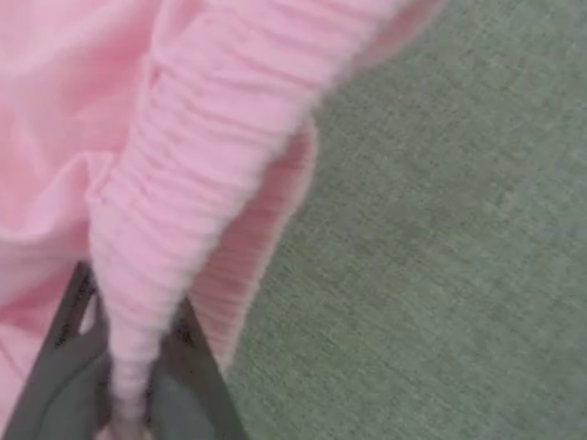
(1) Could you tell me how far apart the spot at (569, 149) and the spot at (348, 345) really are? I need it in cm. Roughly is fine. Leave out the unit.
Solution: 7
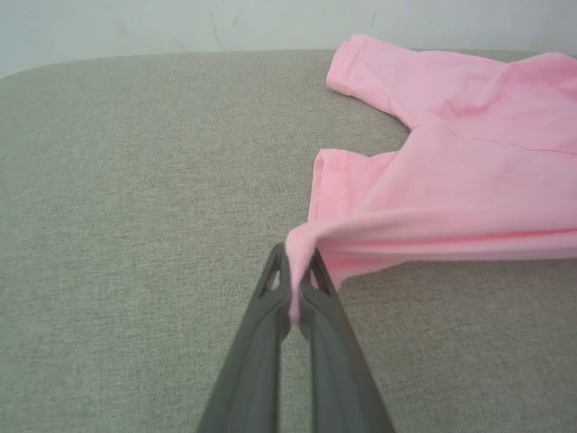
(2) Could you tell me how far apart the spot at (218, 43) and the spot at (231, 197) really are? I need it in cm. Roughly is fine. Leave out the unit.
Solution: 42
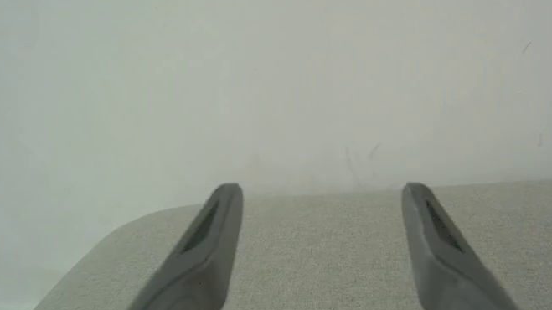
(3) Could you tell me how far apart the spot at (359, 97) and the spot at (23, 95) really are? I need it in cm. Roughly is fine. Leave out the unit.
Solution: 52
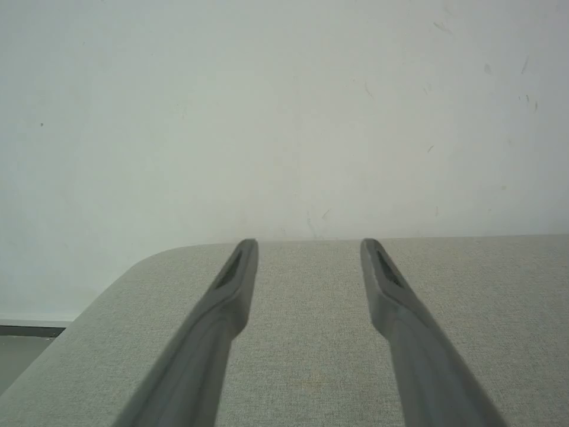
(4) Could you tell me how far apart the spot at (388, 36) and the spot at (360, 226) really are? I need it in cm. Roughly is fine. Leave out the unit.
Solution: 37
